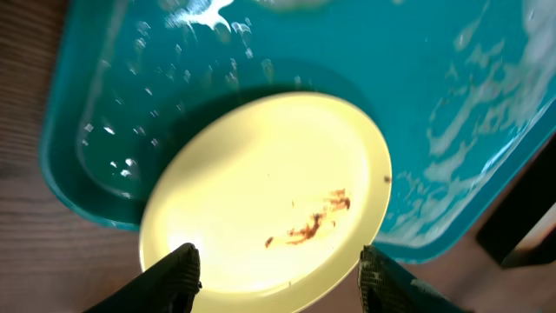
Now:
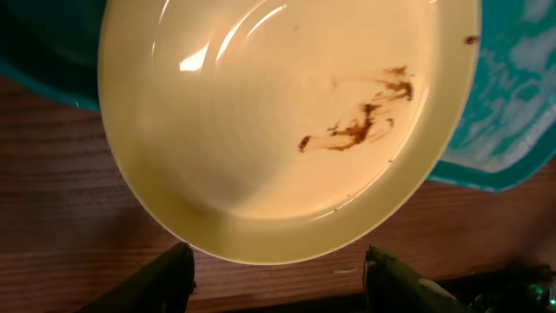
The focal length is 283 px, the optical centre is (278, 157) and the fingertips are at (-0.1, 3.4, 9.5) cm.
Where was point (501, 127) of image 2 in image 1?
[422, 216]
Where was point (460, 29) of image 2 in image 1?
[381, 170]
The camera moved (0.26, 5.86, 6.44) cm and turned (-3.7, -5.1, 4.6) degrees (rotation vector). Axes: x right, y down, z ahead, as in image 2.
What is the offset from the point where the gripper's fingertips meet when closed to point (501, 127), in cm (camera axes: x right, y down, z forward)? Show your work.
In image 1: (422, 216)
Lens distortion: small
Corrected for the turn = (422, 216) rotated by (3.7, 5.1, -4.6) degrees = (457, 187)
Parallax in y = 187 - 127 = 60 px
Pixels from centre = 187 - 157 = 30 px
Depth = (focal length * move down - pixels from centre * move ahead) / parallax = (283 * 5.86 - 30 * 6.44) / 60 = (1658.38 - 193.2) / 60 = 1465.18 / 60 = 24.4 cm
Right of the camera ~ 19.5 cm
Down from the camera ~ -2.6 cm
From the fingertips = (right, down, depth) - fingertips = (19.5, -2.6, 24.4) - (-0.1, 3.4, 9.5) = (19.6, -6.0, 14.9) cm
Between the fingers? no
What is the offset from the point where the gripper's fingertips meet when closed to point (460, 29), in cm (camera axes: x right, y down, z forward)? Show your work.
In image 1: (381, 170)
Lens distortion: small
Corrected for the turn = (381, 170) rotated by (3.7, 5.1, -4.6) degrees = (411, 142)
Parallax in y = 142 - 29 = 113 px
Pixels from centre = 142 - 157 = -15 px
Depth = (focal length * move down - pixels from centre * move ahead) / parallax = (283 * 5.86 - (-15) * 6.44) / 113 = (1658.38 - (-96.6)) / 113 = 1754.98 / 113 = 15.5 cm
Right of the camera ~ 10.1 cm
Down from the camera ~ -7.1 cm
From the fingertips = (right, down, depth) - fingertips = (10.1, -7.1, 15.5) - (-0.1, 3.4, 9.5) = (10.2, -10.5, 6.0) cm
Between the fingers? no
